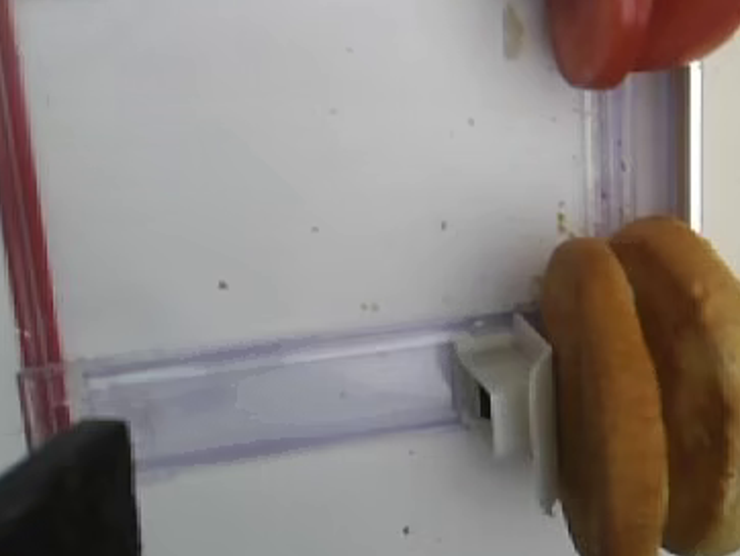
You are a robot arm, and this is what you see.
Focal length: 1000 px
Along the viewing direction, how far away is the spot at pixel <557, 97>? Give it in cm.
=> Approximately 28.9 centimetres
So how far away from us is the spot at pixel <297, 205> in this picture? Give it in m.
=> Approximately 0.287 metres
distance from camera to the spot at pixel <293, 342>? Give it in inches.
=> Approximately 11.7 inches
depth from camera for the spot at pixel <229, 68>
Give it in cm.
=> Approximately 27.6 centimetres
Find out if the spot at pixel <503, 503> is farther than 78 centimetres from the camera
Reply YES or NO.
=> NO
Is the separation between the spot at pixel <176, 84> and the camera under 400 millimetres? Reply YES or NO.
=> YES
